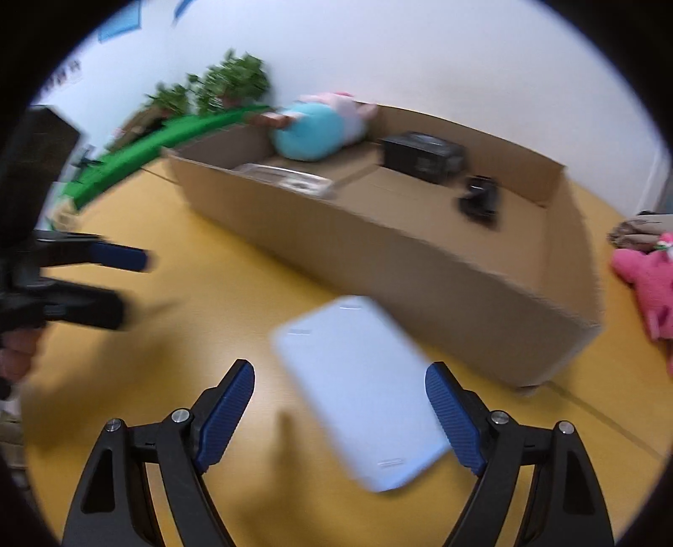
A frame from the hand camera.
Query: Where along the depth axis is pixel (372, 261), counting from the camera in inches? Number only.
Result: 5.5
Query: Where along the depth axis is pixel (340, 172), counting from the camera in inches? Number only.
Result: 13.2
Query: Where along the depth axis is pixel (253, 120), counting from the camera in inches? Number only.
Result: 12.8
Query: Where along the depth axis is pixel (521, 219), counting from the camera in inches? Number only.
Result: 10.6
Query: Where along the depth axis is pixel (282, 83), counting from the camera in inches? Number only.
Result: 37.4
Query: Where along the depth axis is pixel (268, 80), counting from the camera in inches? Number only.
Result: 38.1
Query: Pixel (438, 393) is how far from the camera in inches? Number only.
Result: 3.8
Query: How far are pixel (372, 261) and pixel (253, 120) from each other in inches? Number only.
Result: 13.6
